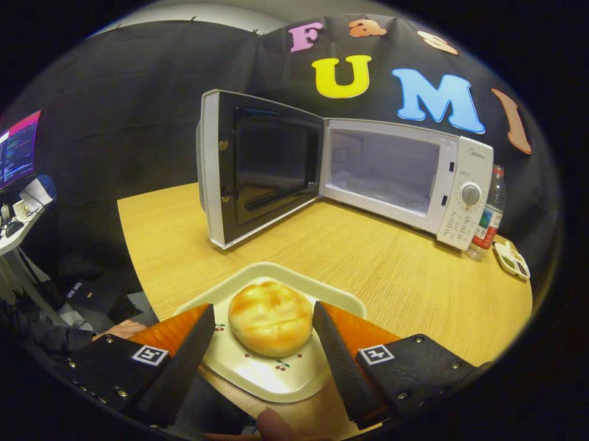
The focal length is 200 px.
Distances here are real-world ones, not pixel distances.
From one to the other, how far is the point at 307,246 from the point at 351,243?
80 mm

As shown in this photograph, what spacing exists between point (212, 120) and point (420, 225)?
16.44 inches

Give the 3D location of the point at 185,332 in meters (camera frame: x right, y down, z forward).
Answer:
(-0.059, 0.073, 0.084)

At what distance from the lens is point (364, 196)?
43.9 centimetres

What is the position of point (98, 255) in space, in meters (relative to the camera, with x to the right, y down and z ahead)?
(-0.920, 0.181, 0.596)

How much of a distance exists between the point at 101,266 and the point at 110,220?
0.300 metres

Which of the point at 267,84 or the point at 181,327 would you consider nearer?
the point at 181,327

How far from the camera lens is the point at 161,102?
597mm

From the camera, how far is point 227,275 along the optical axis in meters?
0.221

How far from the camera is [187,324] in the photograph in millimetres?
95

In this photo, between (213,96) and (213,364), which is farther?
(213,96)

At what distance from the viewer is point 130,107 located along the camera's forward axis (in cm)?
48.3

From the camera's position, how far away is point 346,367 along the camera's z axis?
0.064 meters

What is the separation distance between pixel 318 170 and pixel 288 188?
4.97 inches

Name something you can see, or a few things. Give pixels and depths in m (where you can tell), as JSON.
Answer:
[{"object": "wooden table", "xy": [391, 275], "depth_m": 0.249}, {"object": "round golden bun", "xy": [271, 317], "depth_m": 0.125}, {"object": "square cream plate", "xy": [298, 383]}, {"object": "lit monitor", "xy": [11, 154]}, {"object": "white microwave", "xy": [415, 174], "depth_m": 0.383}, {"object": "plastic water bottle", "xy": [489, 214]}]

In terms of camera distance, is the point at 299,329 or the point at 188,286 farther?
the point at 188,286

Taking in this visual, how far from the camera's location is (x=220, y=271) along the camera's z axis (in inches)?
8.97

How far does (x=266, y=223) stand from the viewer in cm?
33.3
